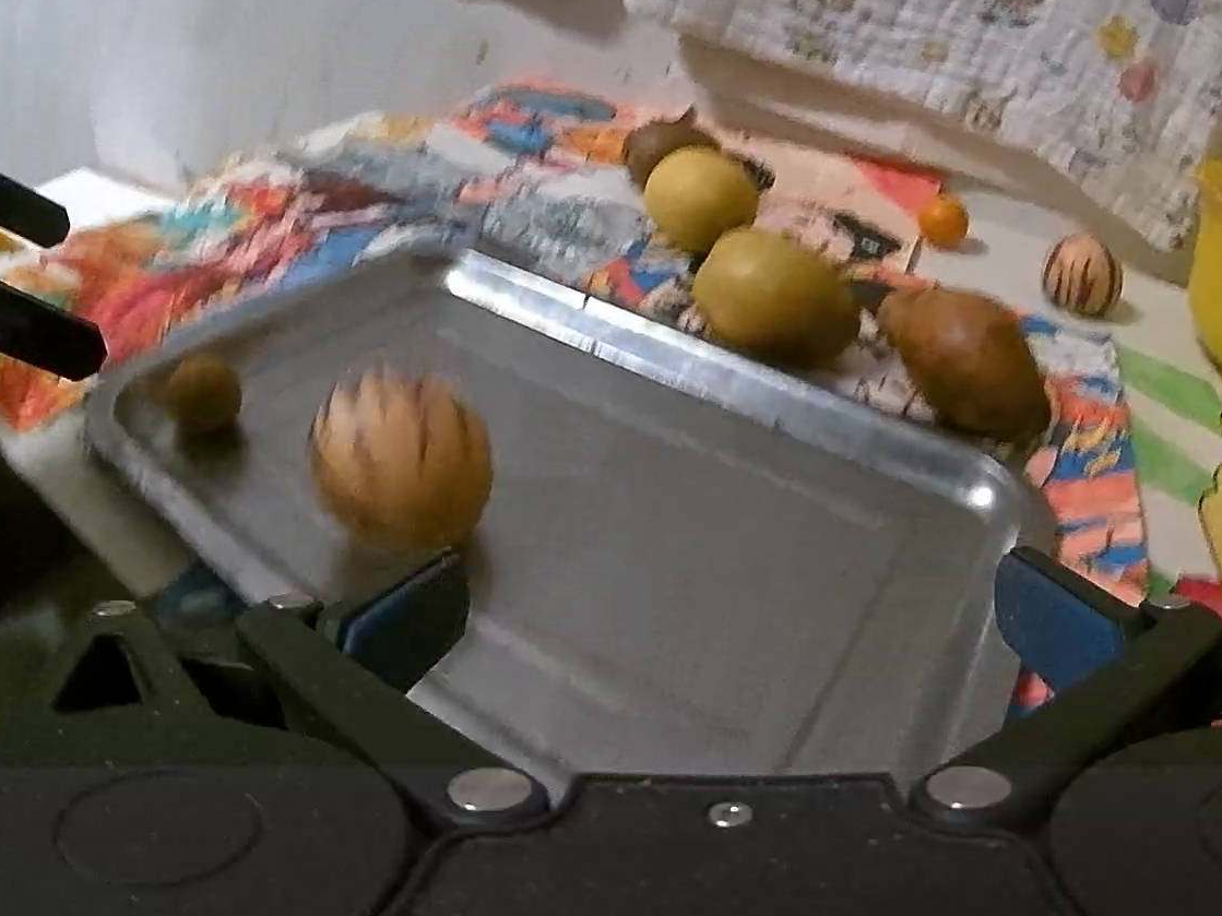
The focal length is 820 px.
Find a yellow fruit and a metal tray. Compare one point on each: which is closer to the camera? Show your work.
Yellow fruit: pixel (700, 193), depth: about 41.9 cm
Metal tray: pixel (724, 568), depth: about 24.1 cm
Depths: 24.1 < 41.9
Closer to the camera: metal tray
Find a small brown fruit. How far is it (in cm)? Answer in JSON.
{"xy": [203, 395], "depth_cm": 23.2}
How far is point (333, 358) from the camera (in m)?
0.30
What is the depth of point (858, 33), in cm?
53.0
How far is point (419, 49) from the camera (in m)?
0.70
